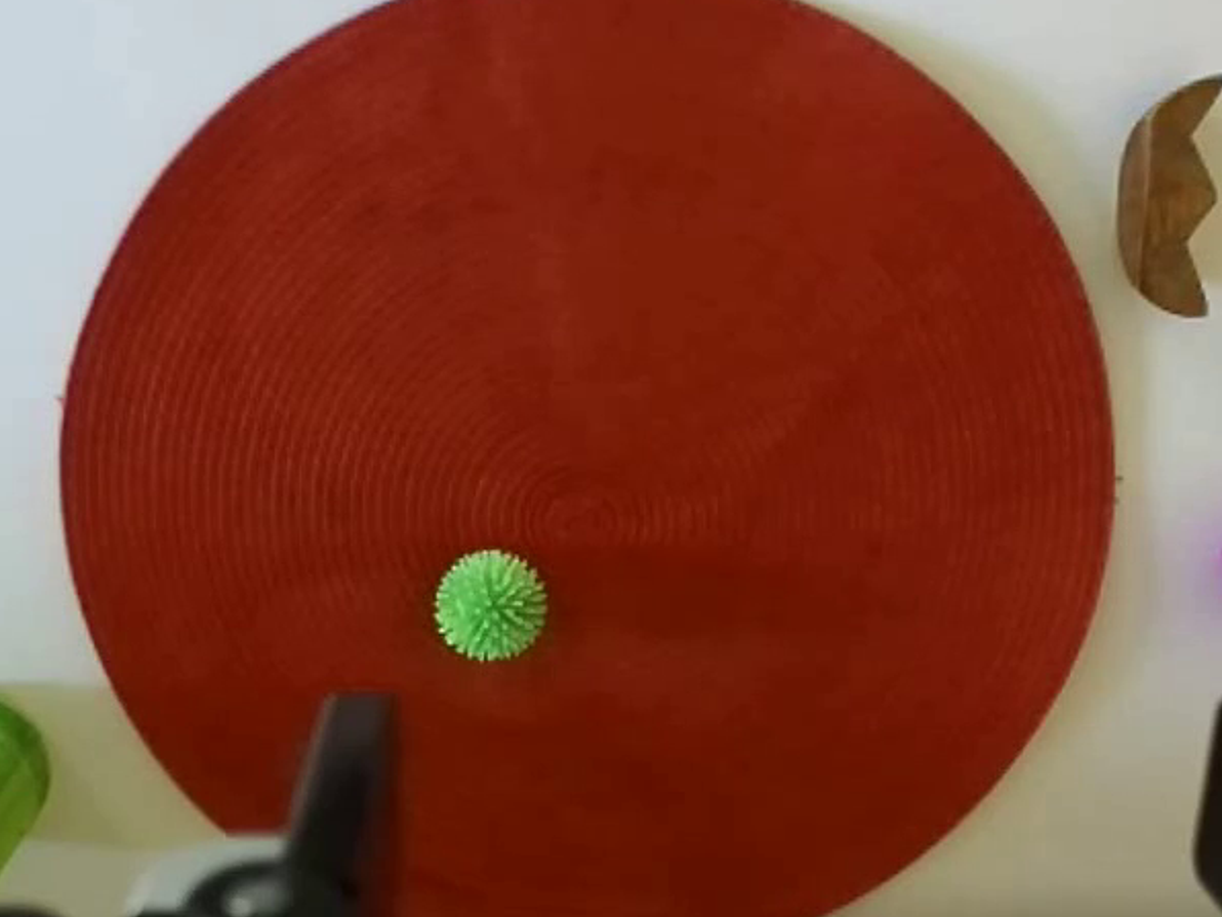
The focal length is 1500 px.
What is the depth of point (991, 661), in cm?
55.5
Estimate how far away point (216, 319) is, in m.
0.521
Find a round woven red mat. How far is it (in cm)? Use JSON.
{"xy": [585, 290], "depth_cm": 51.3}
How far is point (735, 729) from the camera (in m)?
0.565
